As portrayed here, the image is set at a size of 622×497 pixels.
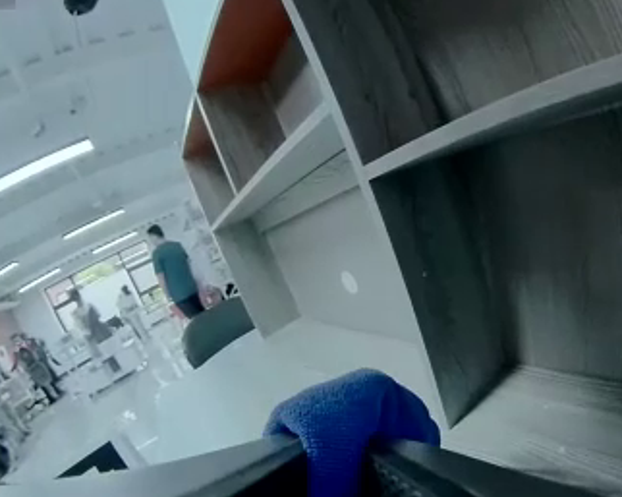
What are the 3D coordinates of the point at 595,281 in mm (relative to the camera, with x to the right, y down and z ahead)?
(266, 24, 200)

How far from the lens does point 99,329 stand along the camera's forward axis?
12.107ft

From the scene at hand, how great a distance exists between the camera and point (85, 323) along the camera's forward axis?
3.638m

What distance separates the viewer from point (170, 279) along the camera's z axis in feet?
10.843

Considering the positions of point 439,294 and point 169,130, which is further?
point 169,130

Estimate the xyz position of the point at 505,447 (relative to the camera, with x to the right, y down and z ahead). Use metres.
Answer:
(0.178, 0.182, 0.198)

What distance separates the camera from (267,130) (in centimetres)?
53.1

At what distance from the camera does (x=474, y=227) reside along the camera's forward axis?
29.0 cm

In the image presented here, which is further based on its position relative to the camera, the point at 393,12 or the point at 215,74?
the point at 215,74

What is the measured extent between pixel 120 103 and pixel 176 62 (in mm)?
703

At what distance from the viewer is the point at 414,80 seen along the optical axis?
0.270 metres

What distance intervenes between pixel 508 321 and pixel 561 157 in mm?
194

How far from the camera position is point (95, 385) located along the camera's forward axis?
328.3cm

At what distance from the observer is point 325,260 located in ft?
2.013

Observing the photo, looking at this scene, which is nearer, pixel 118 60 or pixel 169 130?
pixel 118 60

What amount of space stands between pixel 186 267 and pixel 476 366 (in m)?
3.588

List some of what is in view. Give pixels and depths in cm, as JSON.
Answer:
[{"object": "cloth", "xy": [344, 447], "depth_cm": 8.0}]

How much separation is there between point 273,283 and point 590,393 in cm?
74.3
